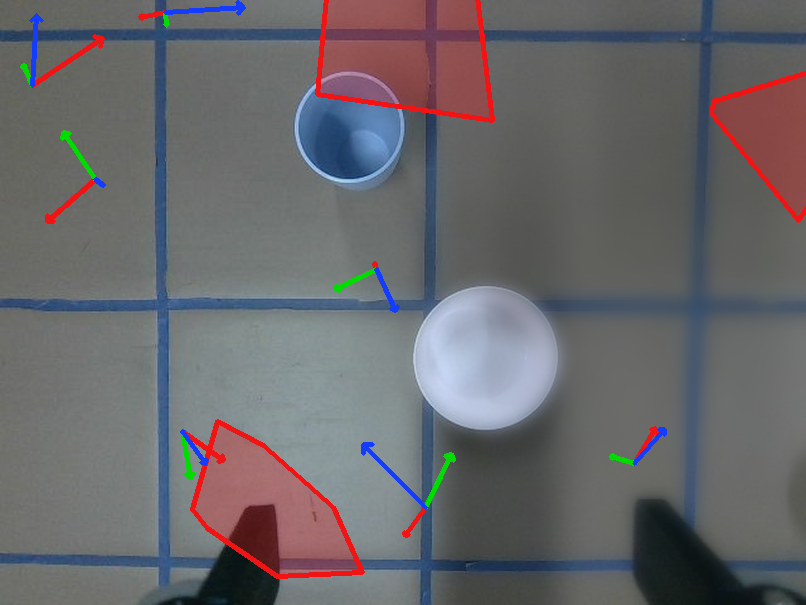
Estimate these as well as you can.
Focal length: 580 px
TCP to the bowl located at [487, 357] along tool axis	36.5 cm
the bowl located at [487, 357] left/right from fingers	right by 5.8 cm
